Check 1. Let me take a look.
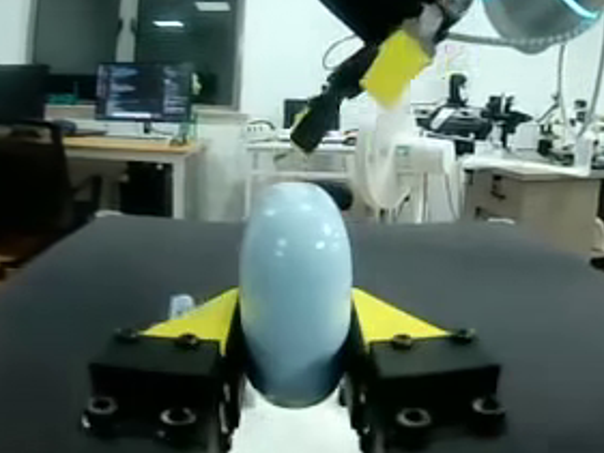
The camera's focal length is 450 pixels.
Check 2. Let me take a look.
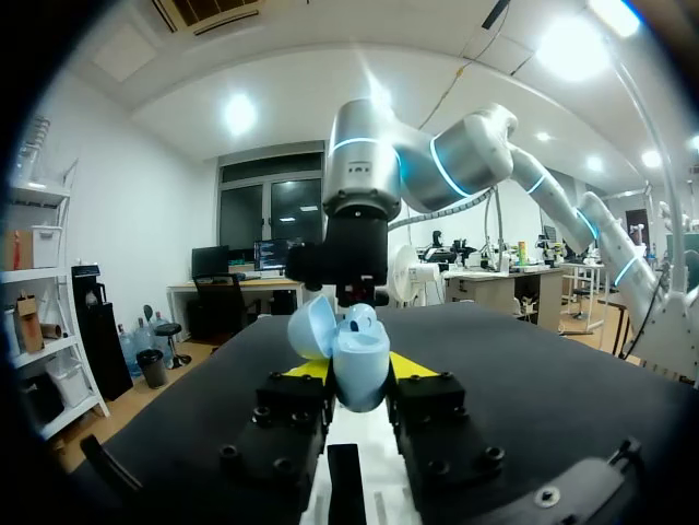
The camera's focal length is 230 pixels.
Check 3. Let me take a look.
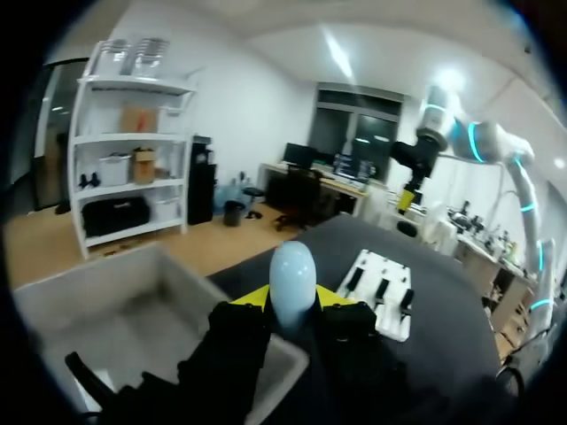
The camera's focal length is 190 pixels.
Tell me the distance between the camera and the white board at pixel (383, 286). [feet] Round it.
1
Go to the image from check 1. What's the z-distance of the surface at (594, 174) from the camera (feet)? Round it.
5
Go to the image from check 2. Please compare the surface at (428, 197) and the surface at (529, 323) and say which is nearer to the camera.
surface at (428, 197)
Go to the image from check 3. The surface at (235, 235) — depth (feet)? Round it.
6
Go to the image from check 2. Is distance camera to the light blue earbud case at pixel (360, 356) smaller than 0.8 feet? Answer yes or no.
Yes
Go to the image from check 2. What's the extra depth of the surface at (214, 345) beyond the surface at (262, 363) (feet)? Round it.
5
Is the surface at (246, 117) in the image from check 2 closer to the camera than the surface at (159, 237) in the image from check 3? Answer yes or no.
No
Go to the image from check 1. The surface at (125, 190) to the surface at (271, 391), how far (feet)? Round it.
7
